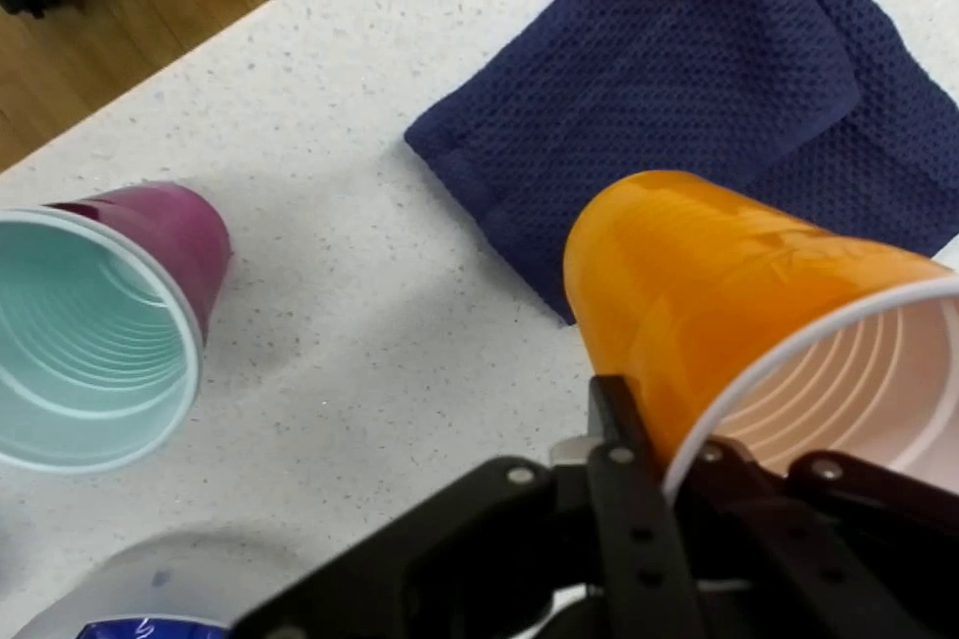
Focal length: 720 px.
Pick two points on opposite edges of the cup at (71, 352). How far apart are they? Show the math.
Real size ≈ 8.9 cm
Edge pixels: (45, 207), (94, 471)
Size in pixels = √((94 − 45)² + (471 − 207)²) = 269 px
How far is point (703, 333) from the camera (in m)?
0.133
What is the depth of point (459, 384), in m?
0.394
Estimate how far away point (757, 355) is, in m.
0.118
